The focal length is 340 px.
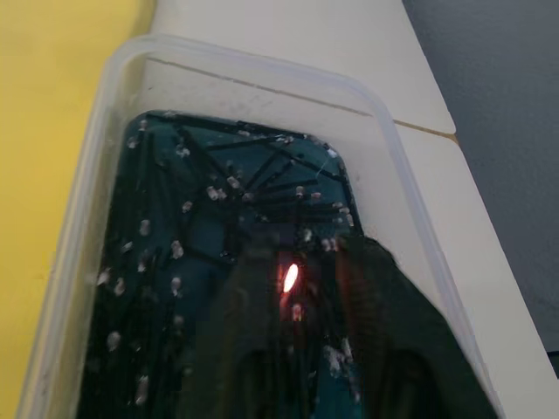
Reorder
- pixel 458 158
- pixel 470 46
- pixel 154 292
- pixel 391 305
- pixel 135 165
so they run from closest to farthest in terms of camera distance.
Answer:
1. pixel 391 305
2. pixel 154 292
3. pixel 135 165
4. pixel 458 158
5. pixel 470 46

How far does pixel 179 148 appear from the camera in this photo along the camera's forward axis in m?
0.164

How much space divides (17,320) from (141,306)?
41 millimetres

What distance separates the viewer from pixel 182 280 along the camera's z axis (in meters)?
0.133

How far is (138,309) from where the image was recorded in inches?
4.83

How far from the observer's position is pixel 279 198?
159mm

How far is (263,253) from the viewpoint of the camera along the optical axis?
0.081 m

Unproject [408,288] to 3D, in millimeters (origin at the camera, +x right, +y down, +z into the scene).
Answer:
(29, 18, 75)

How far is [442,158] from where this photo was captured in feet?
0.961

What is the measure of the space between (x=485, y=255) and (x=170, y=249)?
8.88 inches

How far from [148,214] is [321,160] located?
0.093 metres

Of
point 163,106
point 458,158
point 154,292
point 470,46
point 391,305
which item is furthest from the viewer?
point 470,46

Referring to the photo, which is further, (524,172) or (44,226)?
(524,172)

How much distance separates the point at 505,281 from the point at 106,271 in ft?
0.845

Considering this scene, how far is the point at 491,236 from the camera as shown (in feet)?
0.865

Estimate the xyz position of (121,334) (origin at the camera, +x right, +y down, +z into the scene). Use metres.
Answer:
(-0.053, 0.043, 0.116)

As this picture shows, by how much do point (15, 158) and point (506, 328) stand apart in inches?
11.47

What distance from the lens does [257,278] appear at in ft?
0.240

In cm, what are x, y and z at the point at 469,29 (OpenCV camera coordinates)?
(22.2, -20.6, 38.7)

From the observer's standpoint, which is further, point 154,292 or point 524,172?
point 524,172

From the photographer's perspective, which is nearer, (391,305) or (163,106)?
(391,305)

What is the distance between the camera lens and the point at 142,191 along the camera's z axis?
0.145m

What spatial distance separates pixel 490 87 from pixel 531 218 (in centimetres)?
14.3
